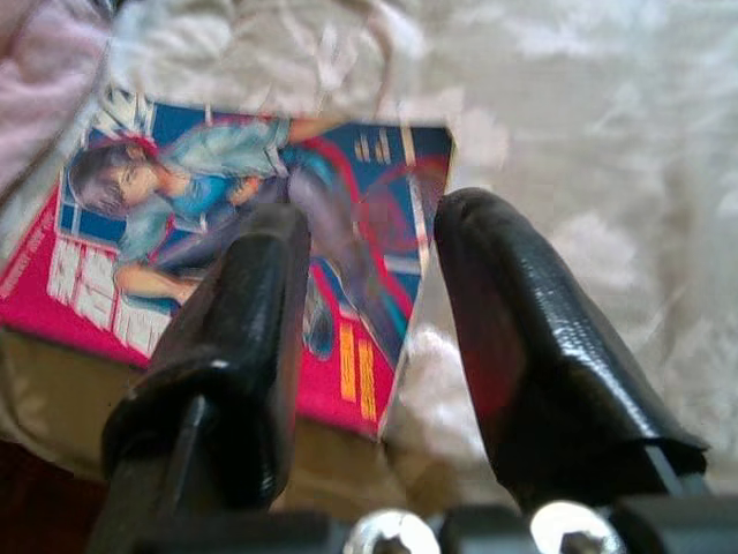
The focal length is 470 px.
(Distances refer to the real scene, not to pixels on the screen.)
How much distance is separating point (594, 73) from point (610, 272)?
12.7 cm

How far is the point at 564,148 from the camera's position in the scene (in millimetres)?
242

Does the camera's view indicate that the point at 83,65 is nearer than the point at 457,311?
No

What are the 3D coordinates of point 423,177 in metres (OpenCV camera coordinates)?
(0.025, -0.045, 0.218)

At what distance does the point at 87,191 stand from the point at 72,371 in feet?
0.305

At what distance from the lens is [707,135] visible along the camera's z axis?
237 millimetres

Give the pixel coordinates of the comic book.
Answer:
[231,232]

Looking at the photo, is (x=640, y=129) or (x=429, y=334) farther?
(x=640, y=129)

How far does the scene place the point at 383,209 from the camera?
0.705 ft

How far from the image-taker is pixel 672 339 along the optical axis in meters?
0.194

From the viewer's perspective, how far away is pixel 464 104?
26.1 cm

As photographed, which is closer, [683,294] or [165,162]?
[683,294]

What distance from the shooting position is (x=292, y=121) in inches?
9.67

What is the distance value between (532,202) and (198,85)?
212 millimetres

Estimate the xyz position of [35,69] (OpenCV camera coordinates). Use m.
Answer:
(-0.191, -0.117, 0.265)

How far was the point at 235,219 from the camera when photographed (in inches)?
8.85

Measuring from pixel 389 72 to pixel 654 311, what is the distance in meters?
0.192

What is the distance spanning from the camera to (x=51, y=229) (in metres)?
0.236
